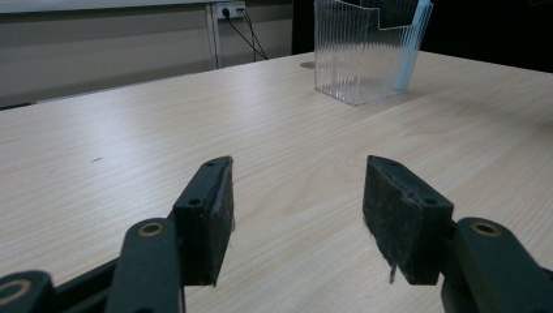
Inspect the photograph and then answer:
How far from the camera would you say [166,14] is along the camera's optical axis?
4.564 ft

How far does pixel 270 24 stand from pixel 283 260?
1.76m

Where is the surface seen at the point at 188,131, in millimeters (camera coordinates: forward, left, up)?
(289, 89, 25)

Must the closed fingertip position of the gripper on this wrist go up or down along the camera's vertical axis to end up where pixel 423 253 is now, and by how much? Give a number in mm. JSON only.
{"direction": "down", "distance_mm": 19}

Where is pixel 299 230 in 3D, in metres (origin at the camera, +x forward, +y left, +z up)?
(0.174, -0.015, -0.046)

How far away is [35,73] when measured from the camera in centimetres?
123.5

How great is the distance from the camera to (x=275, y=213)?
0.19 m

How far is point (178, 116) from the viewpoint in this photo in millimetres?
321

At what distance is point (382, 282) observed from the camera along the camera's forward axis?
0.14 metres

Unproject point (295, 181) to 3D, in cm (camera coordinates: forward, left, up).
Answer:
(21.6, -1.5, -2.0)

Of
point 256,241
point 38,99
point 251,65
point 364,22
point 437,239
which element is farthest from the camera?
point 38,99

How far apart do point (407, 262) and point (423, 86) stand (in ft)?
1.27

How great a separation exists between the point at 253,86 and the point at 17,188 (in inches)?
11.27

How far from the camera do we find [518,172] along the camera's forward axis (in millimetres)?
222

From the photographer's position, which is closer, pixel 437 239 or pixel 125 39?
pixel 437 239

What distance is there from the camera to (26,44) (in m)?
1.18

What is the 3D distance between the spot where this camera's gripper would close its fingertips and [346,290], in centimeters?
7.1

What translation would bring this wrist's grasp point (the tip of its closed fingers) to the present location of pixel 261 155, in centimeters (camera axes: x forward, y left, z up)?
(13.5, 2.3, 0.7)

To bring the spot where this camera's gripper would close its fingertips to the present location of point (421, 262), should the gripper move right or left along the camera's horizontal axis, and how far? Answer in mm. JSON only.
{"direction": "right", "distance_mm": 28}

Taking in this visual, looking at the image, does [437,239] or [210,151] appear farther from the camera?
[210,151]

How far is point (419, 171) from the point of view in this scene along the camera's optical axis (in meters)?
0.23

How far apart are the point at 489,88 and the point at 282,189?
0.36 m

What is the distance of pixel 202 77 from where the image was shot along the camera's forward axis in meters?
0.45

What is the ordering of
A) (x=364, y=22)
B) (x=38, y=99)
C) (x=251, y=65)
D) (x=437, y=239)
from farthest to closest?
1. (x=38, y=99)
2. (x=251, y=65)
3. (x=364, y=22)
4. (x=437, y=239)

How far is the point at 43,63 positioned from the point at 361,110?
1483mm

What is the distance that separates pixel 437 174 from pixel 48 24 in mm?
1555

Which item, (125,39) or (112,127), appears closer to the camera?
(112,127)
